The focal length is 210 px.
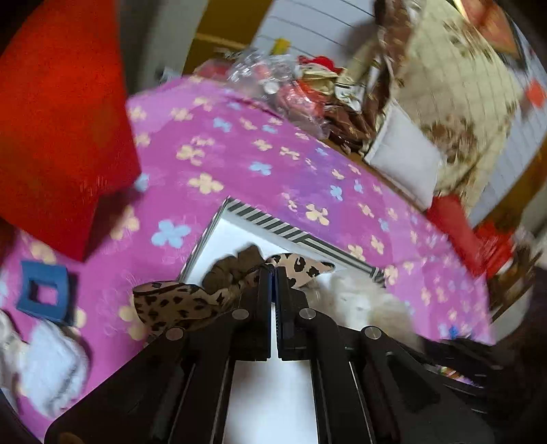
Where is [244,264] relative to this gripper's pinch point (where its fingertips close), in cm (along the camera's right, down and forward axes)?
(-2.1, -0.1, 4.0)

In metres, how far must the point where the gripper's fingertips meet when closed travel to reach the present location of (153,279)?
0.116

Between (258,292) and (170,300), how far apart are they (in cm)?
8.3

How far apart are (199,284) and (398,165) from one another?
0.855 m

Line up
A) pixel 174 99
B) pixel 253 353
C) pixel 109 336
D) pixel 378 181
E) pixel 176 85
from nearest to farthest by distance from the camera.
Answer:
pixel 253 353 → pixel 109 336 → pixel 174 99 → pixel 176 85 → pixel 378 181

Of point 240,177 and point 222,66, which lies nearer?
point 240,177

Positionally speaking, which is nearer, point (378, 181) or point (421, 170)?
point (378, 181)

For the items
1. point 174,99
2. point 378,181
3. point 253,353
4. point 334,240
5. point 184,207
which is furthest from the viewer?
point 378,181

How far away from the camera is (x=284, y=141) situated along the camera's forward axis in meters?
0.460

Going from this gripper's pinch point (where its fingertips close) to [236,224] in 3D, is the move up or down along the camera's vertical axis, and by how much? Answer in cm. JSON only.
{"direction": "up", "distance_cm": 3.3}

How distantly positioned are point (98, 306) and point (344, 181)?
1.588 ft

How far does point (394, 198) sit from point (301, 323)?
0.611 metres

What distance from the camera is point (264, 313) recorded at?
0.081m

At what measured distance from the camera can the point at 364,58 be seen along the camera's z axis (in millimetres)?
609

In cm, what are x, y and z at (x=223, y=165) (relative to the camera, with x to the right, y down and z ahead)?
(-7.3, -9.0, 31.5)

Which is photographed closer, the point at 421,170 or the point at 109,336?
the point at 109,336

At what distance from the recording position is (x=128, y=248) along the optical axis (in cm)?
17.4

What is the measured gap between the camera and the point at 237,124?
16.26 inches

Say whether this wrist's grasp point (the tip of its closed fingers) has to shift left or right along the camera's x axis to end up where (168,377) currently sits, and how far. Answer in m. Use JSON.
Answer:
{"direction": "left", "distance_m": 0.031}

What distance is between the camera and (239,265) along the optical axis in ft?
0.558

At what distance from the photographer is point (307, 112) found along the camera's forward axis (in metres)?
0.620

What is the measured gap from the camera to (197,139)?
32.6 centimetres

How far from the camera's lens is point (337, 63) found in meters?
0.726

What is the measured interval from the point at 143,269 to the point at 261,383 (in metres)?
0.149

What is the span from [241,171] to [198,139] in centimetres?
10.0

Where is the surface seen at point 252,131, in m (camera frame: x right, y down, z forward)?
(-0.039, -0.200, 0.428)

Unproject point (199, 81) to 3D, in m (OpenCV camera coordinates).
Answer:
(-0.196, -0.393, 0.463)
